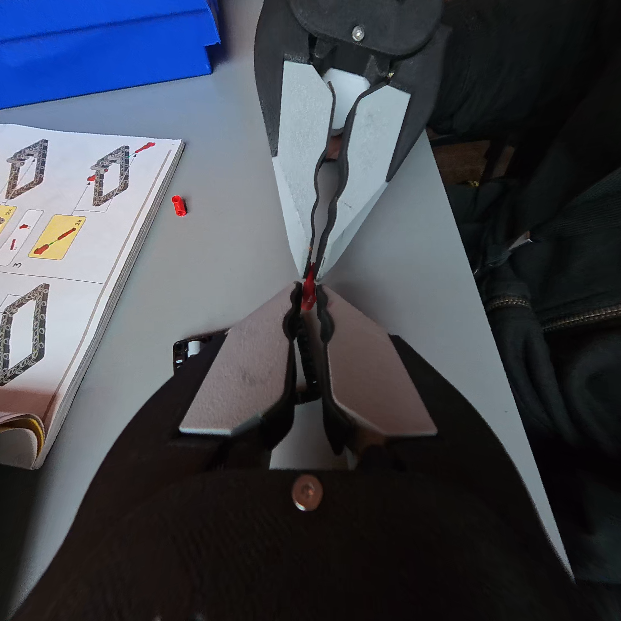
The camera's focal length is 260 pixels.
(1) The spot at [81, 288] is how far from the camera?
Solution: The camera is 190 mm from the spot at [81, 288].
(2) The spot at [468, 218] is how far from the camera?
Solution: The camera is 315 mm from the spot at [468, 218].
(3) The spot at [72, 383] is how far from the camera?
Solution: The camera is 166 mm from the spot at [72, 383].
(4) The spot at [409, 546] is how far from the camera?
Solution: The camera is 43 mm from the spot at [409, 546].
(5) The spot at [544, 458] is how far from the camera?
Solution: The camera is 153 mm from the spot at [544, 458].
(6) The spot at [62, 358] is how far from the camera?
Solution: The camera is 173 mm from the spot at [62, 358].
